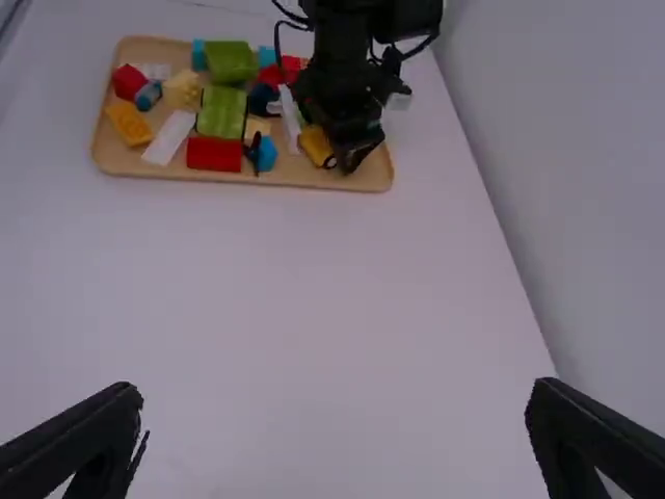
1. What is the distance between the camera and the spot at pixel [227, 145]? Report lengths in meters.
0.497 m
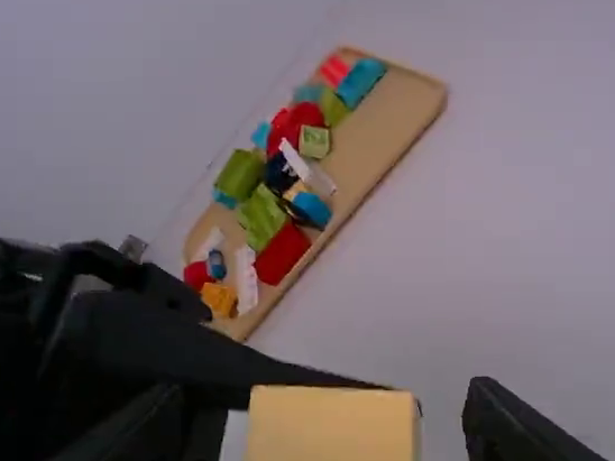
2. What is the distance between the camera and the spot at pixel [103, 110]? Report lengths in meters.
0.686 m
